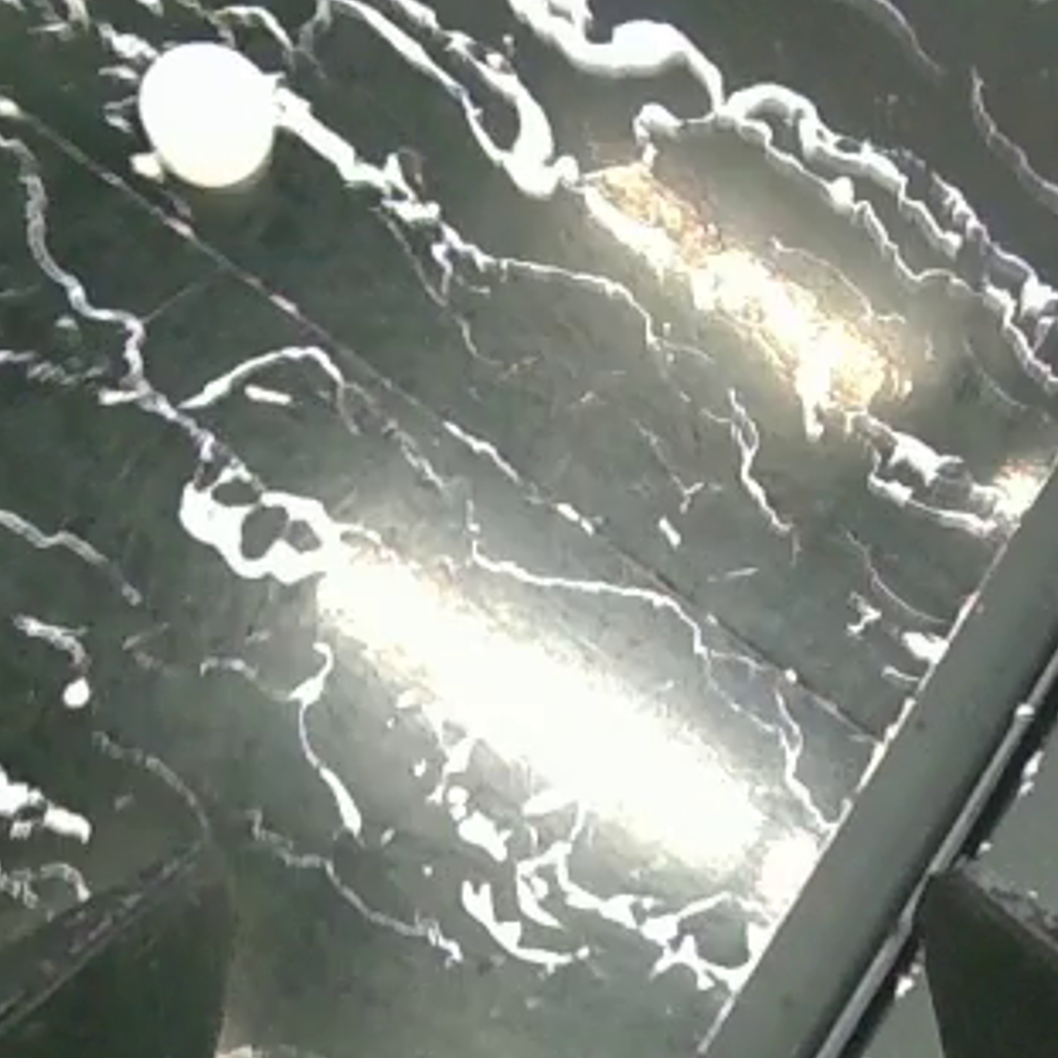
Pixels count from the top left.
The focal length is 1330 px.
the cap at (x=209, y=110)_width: 0.03 metres.
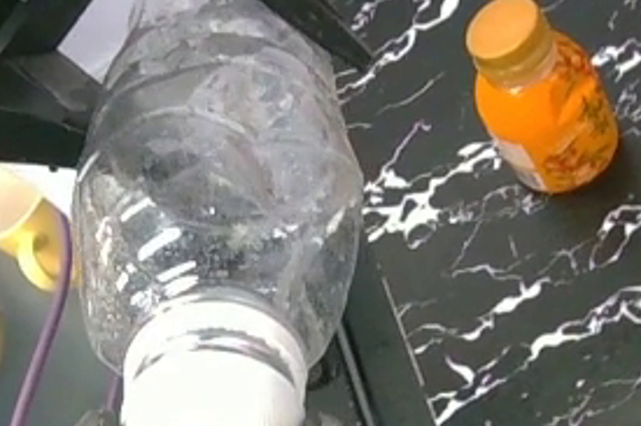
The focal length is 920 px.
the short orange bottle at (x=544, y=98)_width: 0.06 metres.
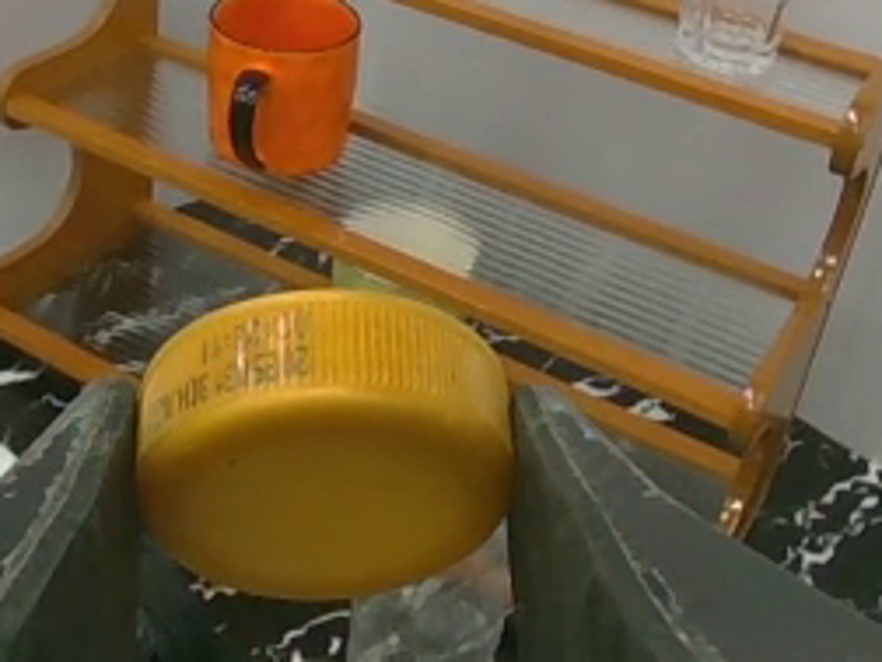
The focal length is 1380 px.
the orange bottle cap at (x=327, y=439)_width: 0.04 metres.
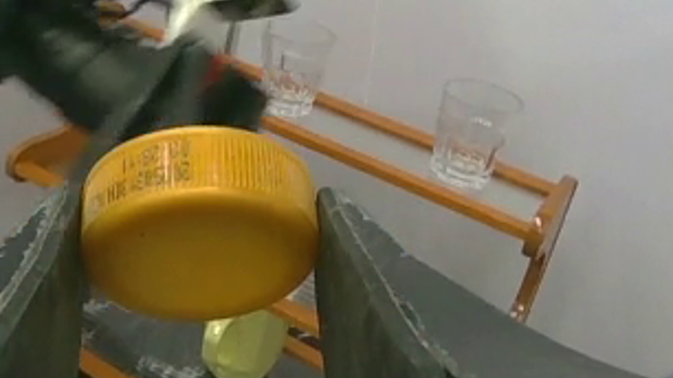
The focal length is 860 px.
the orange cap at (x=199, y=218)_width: 0.04 metres.
